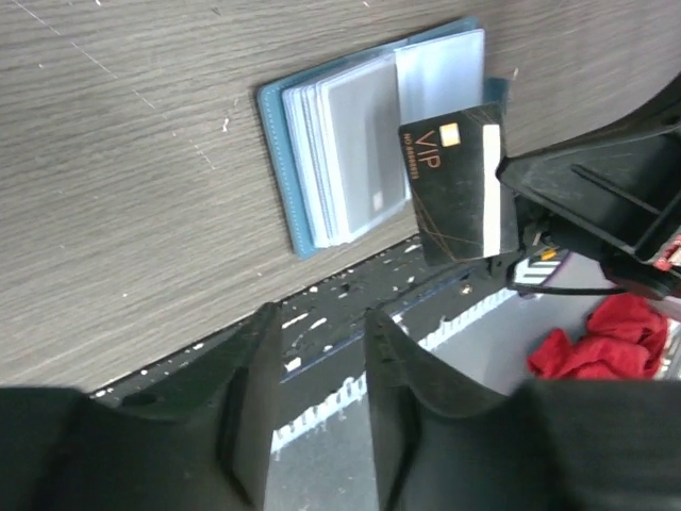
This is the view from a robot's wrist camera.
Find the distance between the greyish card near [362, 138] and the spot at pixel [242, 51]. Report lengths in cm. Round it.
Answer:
about 8 centimetres
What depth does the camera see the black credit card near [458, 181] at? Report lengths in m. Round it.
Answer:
about 0.25 metres
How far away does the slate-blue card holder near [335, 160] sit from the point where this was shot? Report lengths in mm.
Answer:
about 247 millimetres
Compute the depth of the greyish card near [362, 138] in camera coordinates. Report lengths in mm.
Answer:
about 254 millimetres
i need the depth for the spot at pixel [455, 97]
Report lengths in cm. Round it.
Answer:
about 29 centimetres
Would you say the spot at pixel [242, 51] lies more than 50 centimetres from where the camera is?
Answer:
no
